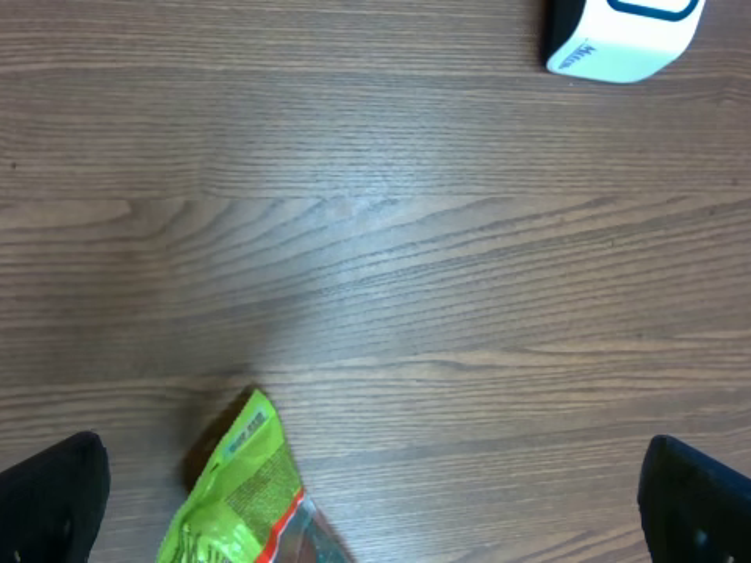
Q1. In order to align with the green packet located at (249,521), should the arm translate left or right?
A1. Going by the photo, left.

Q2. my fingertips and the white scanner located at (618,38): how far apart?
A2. The gap is 36.4 cm.

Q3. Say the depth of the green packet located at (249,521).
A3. Somewhere near 30.7 cm.

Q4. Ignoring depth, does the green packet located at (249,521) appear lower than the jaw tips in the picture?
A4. Yes.

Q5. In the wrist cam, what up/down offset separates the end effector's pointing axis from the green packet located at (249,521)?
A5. You need 19.3 cm down.

